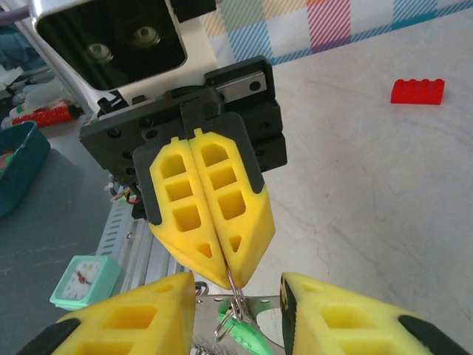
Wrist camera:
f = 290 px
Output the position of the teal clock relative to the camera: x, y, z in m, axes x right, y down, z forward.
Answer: (-0.174, 0.123, 0.344)
